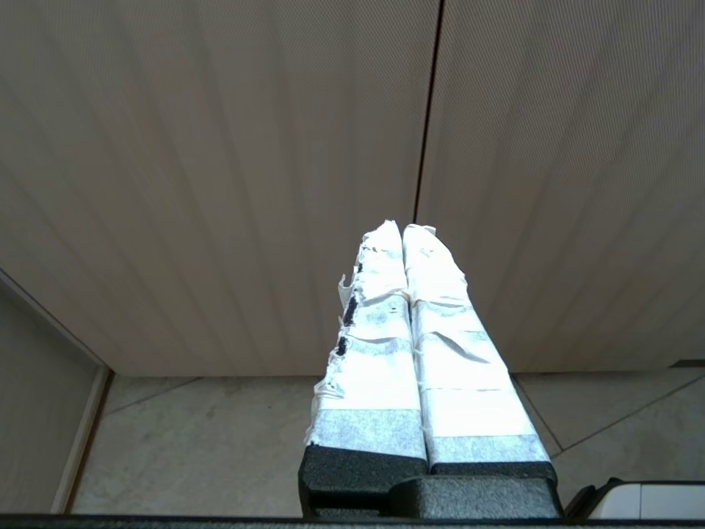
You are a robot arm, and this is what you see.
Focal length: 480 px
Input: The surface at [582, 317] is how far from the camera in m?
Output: roughly 0.572 m
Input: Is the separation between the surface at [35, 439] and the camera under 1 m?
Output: yes
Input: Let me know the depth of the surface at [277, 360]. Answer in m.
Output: roughly 0.674 m
